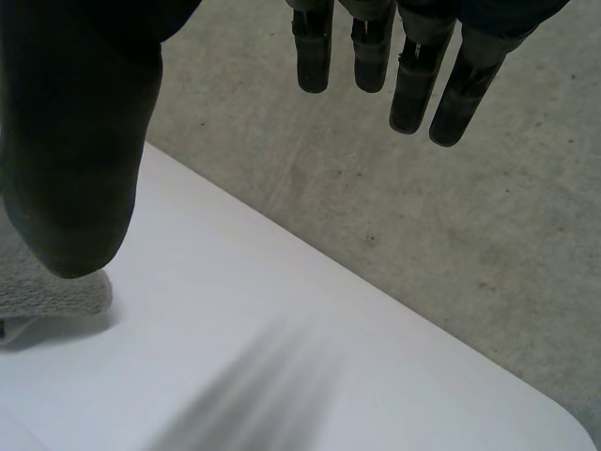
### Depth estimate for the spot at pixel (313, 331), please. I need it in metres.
About 0.485m.

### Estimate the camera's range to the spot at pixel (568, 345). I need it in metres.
About 0.595m.

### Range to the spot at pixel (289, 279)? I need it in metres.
About 0.575m.

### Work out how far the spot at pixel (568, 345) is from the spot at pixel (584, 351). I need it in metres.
About 0.023m.

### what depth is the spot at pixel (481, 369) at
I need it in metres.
About 0.598m.

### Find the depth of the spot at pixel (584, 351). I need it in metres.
About 0.589m.

